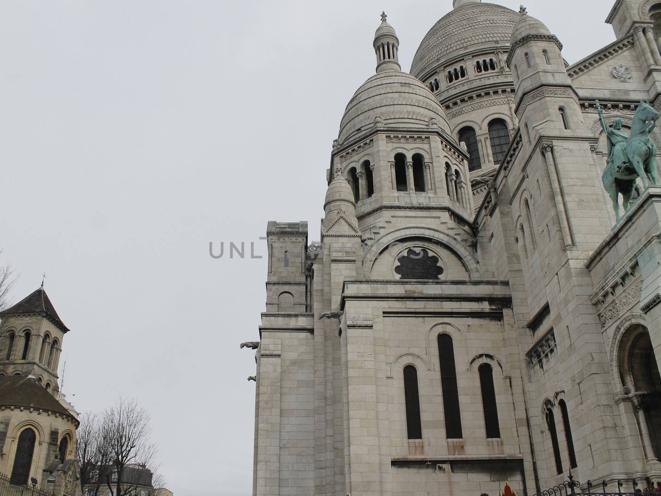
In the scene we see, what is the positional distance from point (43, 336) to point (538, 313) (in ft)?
163

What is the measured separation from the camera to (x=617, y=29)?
26.5 meters

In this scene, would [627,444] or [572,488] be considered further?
[627,444]

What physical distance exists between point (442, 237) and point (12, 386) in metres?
33.8

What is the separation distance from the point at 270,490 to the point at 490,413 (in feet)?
28.6

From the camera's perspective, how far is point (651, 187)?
1564cm

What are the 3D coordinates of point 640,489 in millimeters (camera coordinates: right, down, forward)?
(7626, 5949, 15183)

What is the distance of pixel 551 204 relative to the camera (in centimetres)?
2033

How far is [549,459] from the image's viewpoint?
20.1m

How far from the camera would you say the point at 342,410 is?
76.8 feet

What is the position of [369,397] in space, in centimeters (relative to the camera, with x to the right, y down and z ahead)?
(138, 523, 2139)

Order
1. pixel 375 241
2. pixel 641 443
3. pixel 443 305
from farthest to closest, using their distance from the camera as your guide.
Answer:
pixel 375 241
pixel 443 305
pixel 641 443

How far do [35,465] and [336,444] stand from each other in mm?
27658

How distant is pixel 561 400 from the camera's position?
1934cm

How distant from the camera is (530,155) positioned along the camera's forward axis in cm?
2217

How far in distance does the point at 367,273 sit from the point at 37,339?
40902 millimetres

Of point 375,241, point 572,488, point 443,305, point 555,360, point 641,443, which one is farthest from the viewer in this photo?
point 375,241

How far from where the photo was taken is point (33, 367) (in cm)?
5385

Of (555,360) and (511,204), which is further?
(511,204)

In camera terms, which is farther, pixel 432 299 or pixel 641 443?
pixel 432 299

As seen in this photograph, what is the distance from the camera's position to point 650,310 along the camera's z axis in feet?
48.8

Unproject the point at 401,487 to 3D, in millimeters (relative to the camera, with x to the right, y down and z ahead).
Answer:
(2380, 8021, 20461)

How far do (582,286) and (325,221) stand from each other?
41.4 feet
